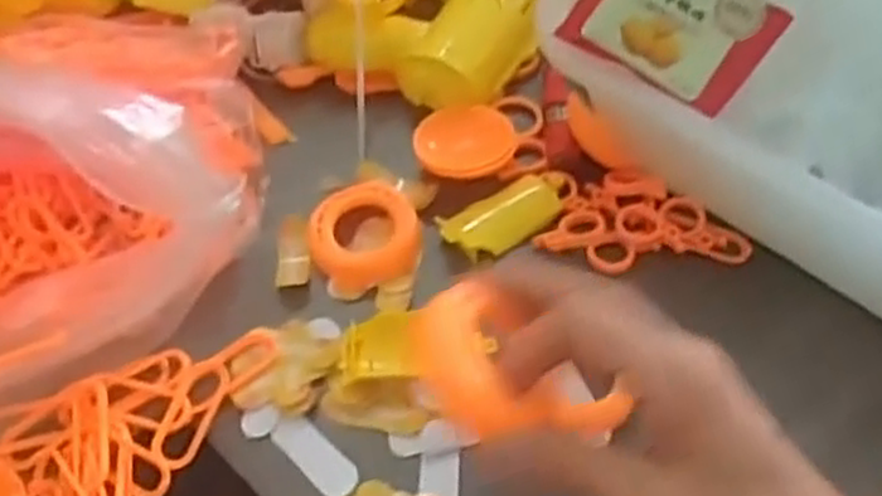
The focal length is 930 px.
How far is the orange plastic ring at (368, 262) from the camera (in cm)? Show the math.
Endpoints: (357, 183), (357, 296)
Real size: about 5.9 cm
Size in pixels = 296 - 183 = 113 px
Depth = focal length * real size / size in pixels = 930 * 5.9 / 113 = 48.6 cm
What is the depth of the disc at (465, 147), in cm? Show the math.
Endpoints: (412, 142), (518, 142)
Real size: about 5.8 cm
Size in pixels = 518 - 412 = 106 px
Depth = focal length * real size / size in pixels = 930 * 5.8 / 106 = 50.9 cm
